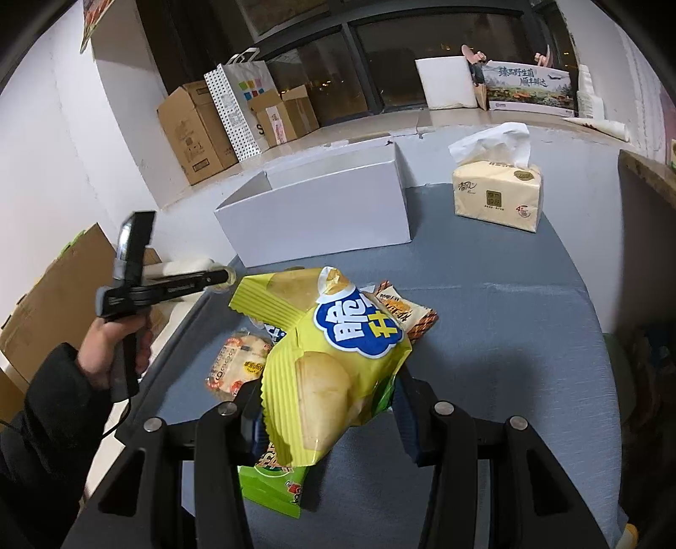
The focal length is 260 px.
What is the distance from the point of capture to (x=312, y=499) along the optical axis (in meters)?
0.149

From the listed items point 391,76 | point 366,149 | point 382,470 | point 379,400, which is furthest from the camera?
point 391,76

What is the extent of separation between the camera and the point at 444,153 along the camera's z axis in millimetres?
413

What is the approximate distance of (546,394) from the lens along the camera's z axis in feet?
0.474

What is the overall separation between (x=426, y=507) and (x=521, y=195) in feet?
1.168

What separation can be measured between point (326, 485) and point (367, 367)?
134mm

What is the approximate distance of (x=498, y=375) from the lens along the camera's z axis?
17.6 centimetres

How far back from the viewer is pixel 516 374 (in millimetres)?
169

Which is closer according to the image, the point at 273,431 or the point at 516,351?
the point at 273,431

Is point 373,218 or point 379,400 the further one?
point 373,218

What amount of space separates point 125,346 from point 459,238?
439mm

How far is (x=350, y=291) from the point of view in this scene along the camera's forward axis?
121 millimetres

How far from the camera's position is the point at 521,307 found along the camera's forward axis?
0.212 meters

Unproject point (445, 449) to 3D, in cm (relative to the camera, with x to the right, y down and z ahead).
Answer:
(3.0, 4.3, 5.6)

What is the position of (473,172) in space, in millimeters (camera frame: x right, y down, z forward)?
(197, -167, 298)

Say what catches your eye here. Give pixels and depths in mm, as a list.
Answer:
- tissue pack [499, 194]: 284 mm
- yellow chip bag [334, 359]: 93 mm

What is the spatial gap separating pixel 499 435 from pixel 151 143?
1.170 m

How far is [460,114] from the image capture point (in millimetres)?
474
